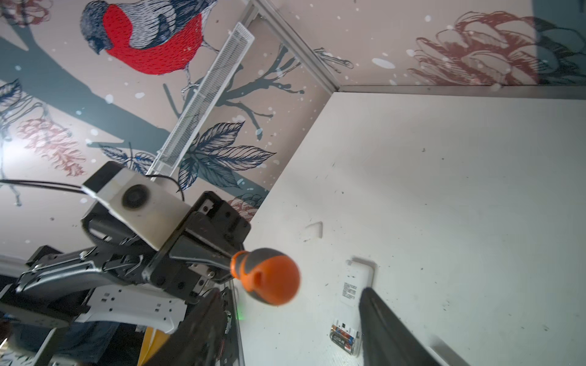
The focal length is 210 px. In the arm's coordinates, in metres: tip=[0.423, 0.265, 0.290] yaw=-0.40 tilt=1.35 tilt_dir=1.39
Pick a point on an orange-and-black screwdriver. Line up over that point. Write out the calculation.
Orange-and-black screwdriver: pixel (269, 278)
Going straight down, the gripper lands at: (289, 297)
Gap right in the image ≈ -0.004 m
Gap up in the image ≈ 0.006 m
Image right, in the arm's axes = (cos(yaw), sin(yaw)) = (cos(-0.40), sin(-0.40)) = (0.921, -0.389)
Image up, in the arm's axes = (-sin(yaw), cos(yaw)) = (0.389, 0.921)
Move = gap right · image right + gap up · image up = -0.004 · (0.921, -0.389) + 0.006 · (0.389, 0.921) = (-0.001, 0.007) m
Target = tip + move = (0.423, 0.265) + (-0.001, 0.007) = (0.422, 0.272) m
Length of the move = √((-0.001)² + 0.007²) = 0.007 m
Lined up to begin with (within 0.02 m)? 0.007 < 0.02, so yes
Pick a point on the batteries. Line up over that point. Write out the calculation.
Batteries: pixel (344, 337)
Going straight down, the gripper lands at: (289, 297)
Gap right in the image ≈ -0.149 m, after correcting for the viewing angle (in raw pixels, the point is right of the landing spot)
Gap up in the image ≈ 0.037 m, after correcting for the viewing angle (in raw pixels, the point is below the landing spot)
Image right, in the arm's axes = (cos(yaw), sin(yaw)) = (cos(-0.40), sin(-0.40)) = (0.921, -0.389)
Image up, in the arm's axes = (-sin(yaw), cos(yaw)) = (0.389, 0.921)
Move = gap right · image right + gap up · image up = -0.149 · (0.921, -0.389) + 0.037 · (0.389, 0.921) = (-0.123, 0.092) m
Target = tip + move = (0.423, 0.265) + (-0.123, 0.092) = (0.300, 0.357) m
Length of the move = √((-0.123)² + 0.092²) = 0.154 m
Lined up to begin with (within 0.02 m)? 0.154 ≥ 0.02, so no
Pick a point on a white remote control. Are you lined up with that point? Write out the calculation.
White remote control: pixel (351, 285)
Going straight down, the gripper lands at: (289, 297)
Gap right in the image ≈ -0.114 m, after correcting for the viewing angle (in raw pixels, the point is right of the landing spot)
Gap up in the image ≈ 0.100 m
Image right, in the arm's axes = (cos(yaw), sin(yaw)) = (cos(-0.40), sin(-0.40)) = (0.921, -0.389)
Image up, in the arm's axes = (-sin(yaw), cos(yaw)) = (0.389, 0.921)
Move = gap right · image right + gap up · image up = -0.114 · (0.921, -0.389) + 0.100 · (0.389, 0.921) = (-0.066, 0.136) m
Target = tip + move = (0.423, 0.265) + (-0.066, 0.136) = (0.357, 0.401) m
Length of the move = √((-0.066)² + 0.136²) = 0.151 m
Lined up (within 0.02 m)? 0.151 ≥ 0.02, so no
